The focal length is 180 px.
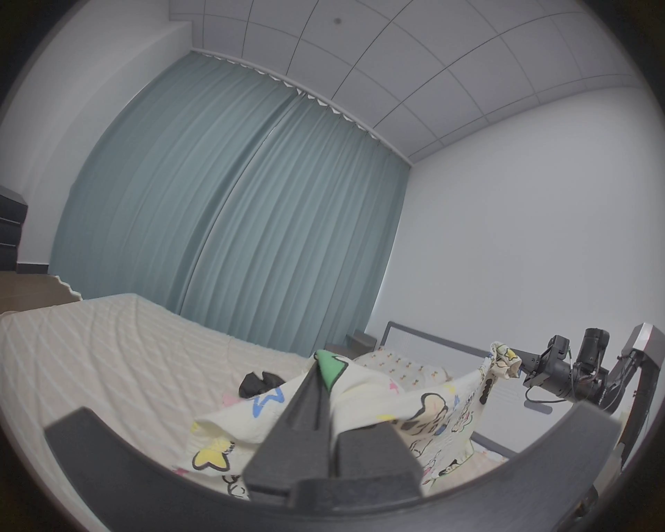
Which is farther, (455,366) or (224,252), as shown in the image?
(224,252)

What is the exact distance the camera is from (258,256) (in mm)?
1381

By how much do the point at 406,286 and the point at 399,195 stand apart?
3.903 ft

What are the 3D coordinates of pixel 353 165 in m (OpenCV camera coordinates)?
(0.246, -1.098, 1.789)

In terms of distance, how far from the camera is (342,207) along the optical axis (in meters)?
1.717

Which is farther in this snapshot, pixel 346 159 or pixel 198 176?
pixel 346 159

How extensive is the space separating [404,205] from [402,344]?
1.602 metres

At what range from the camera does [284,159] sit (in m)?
1.464

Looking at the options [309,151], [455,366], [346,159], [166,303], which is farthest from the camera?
[346,159]

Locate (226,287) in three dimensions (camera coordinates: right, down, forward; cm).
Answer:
(-81.2, 16.9, 126.4)

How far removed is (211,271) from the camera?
3.974 feet

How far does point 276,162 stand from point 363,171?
3.090 ft

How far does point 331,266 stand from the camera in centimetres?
165.8

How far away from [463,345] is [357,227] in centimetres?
136.7

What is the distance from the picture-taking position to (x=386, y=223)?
6.396ft

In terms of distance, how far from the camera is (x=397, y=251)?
1.843 metres

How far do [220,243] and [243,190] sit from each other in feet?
1.554

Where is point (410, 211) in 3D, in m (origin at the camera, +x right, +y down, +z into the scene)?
(0.901, -0.622, 1.888)

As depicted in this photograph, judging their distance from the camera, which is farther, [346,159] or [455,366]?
[346,159]

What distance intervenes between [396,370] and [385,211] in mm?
1610

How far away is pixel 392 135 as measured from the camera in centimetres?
185.0

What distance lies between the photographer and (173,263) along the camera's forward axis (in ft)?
3.552

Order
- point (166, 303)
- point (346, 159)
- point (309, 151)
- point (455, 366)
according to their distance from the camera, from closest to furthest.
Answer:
1. point (455, 366)
2. point (166, 303)
3. point (309, 151)
4. point (346, 159)
